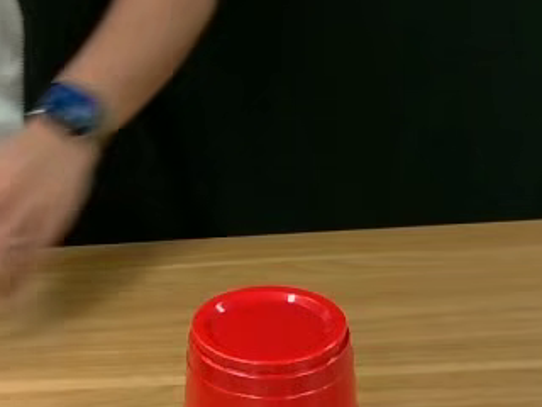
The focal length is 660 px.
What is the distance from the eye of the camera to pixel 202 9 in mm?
581

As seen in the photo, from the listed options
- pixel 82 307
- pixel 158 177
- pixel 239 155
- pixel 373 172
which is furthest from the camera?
pixel 373 172

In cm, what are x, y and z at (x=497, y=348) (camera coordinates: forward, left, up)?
(45.2, -14.7, -9.6)

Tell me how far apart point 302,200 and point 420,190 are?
16.7cm

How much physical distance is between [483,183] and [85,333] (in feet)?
2.003

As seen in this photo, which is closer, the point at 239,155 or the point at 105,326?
the point at 105,326

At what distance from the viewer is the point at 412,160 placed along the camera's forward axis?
2.824ft

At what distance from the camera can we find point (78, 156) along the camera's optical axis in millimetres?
478

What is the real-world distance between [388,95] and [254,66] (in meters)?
0.177

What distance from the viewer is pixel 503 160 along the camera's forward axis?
35.80 inches

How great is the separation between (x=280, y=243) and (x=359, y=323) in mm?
157

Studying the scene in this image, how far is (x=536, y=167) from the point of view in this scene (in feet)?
3.062

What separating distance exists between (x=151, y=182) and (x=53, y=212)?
0.215 meters

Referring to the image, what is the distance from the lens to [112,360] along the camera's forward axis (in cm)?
43.7

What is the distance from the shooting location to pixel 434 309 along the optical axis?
0.500 metres

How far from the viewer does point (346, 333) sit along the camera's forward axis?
0.259 meters

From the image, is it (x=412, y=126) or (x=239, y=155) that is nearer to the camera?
(x=239, y=155)

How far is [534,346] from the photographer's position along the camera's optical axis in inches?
17.79

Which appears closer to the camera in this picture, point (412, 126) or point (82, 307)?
point (82, 307)

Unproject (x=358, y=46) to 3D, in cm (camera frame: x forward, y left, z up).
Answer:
(79.2, -9.6, 17.6)

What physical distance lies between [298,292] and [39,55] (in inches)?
16.19

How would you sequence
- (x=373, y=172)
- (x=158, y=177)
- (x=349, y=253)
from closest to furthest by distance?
1. (x=349, y=253)
2. (x=158, y=177)
3. (x=373, y=172)

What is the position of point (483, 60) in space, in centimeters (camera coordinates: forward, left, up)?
(85.6, -25.0, 16.9)
